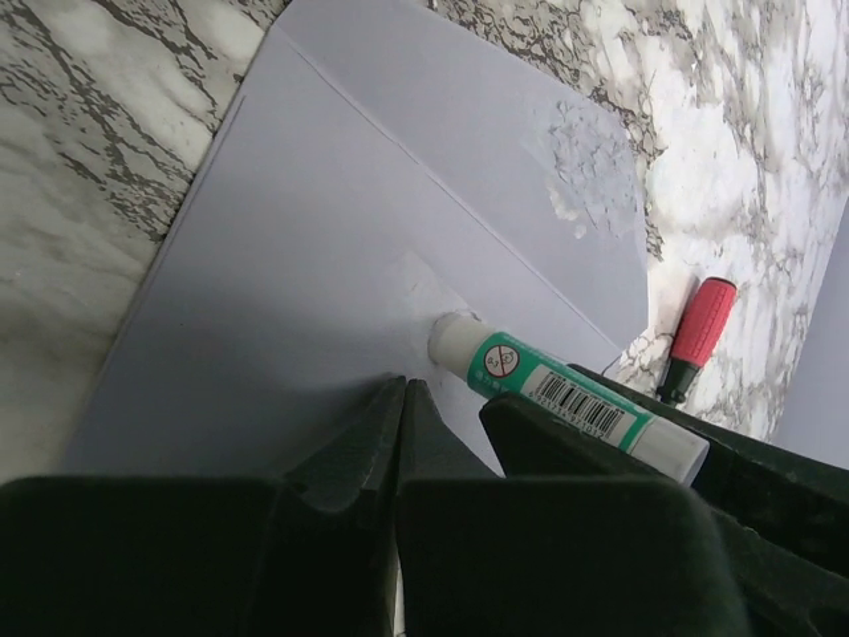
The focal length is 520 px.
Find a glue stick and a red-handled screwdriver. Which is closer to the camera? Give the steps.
Glue stick: pixel (494, 361), depth: about 14.3 cm
Red-handled screwdriver: pixel (699, 328), depth: about 31.0 cm
Compare the depths: 14.3 < 31.0
Answer: glue stick
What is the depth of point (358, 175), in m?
0.130
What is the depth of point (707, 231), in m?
0.325
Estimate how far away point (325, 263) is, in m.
0.128
